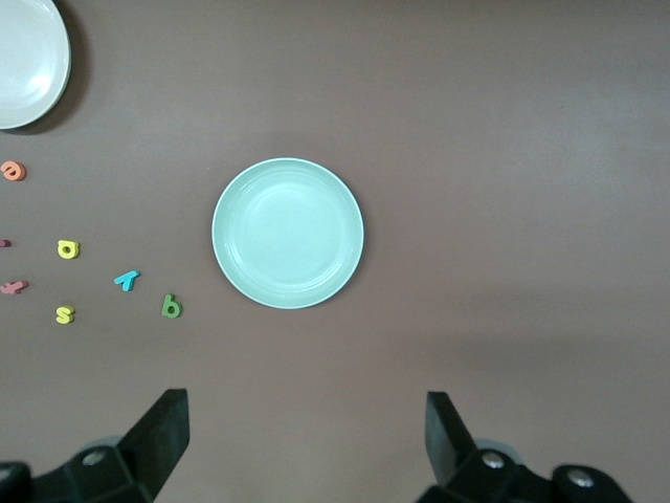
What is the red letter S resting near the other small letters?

The letter S is yellow, not red.

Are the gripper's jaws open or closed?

The gripper's jaws are open.

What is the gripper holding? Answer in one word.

Nothing

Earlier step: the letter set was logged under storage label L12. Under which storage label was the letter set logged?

The letter set was logged under storage label L12.

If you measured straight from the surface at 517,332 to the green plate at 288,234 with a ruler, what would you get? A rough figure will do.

roughly 35 centimetres

